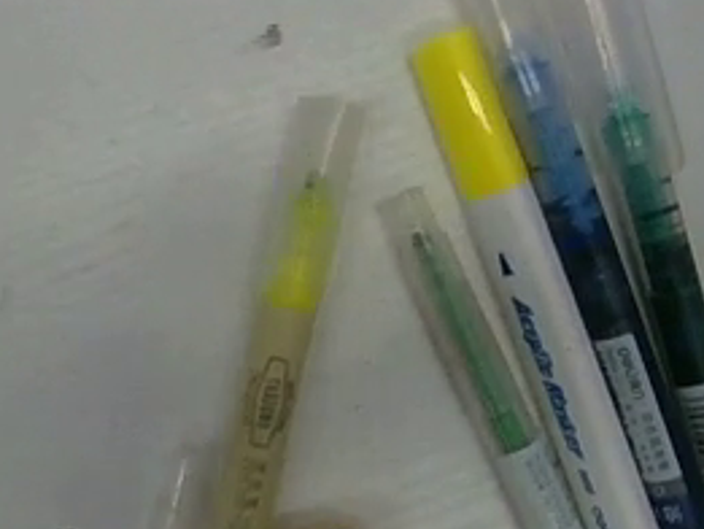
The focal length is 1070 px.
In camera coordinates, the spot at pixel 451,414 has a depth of 21.1 cm.
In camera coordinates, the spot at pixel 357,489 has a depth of 20.9 cm.
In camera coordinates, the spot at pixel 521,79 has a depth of 20.5 cm.
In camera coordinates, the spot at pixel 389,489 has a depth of 21.0 cm.
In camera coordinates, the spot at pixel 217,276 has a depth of 20.5 cm.
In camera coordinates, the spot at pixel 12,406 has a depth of 20.0 cm.
